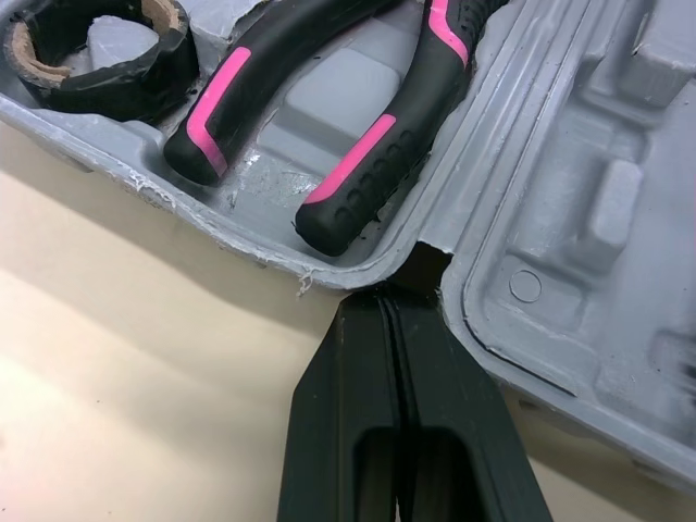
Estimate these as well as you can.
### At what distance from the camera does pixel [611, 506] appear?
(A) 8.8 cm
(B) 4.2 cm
(A) 8.8 cm

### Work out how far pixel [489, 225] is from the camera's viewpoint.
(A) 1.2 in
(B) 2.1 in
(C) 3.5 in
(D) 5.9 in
(C) 3.5 in

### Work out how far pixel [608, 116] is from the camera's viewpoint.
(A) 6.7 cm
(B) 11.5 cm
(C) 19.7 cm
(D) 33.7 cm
(B) 11.5 cm

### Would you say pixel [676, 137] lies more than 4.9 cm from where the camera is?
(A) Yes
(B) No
(A) Yes

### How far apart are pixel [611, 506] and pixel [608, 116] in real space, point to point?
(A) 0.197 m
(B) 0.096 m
(B) 0.096 m

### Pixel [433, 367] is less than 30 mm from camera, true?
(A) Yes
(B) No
(B) No

